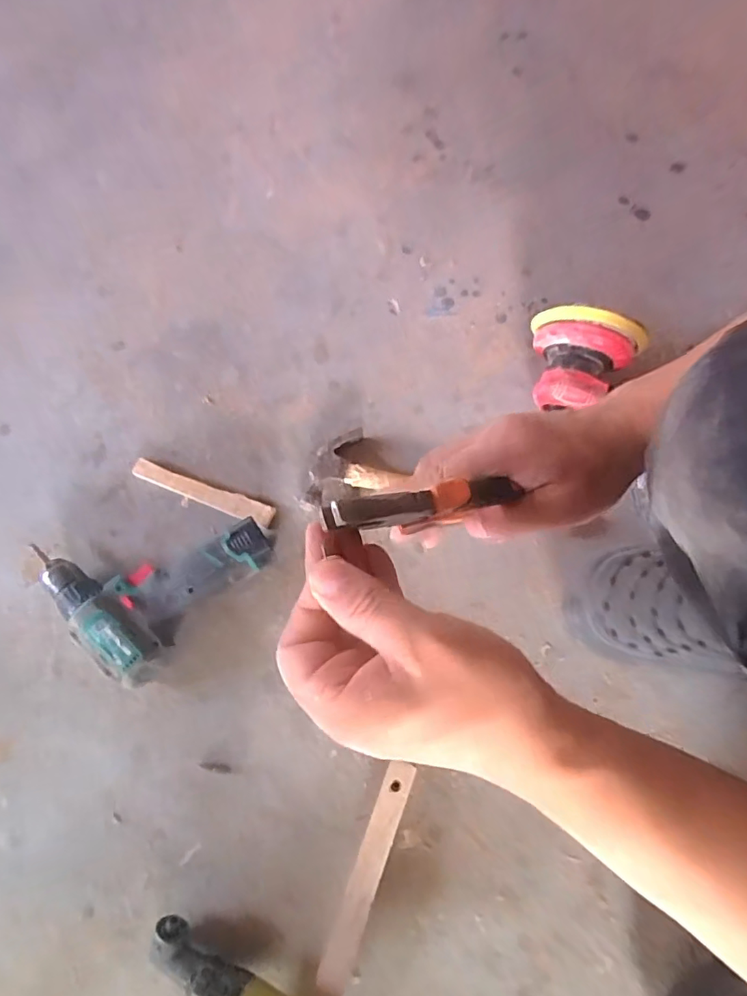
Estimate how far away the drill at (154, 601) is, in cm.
54.3
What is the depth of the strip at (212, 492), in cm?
58.6
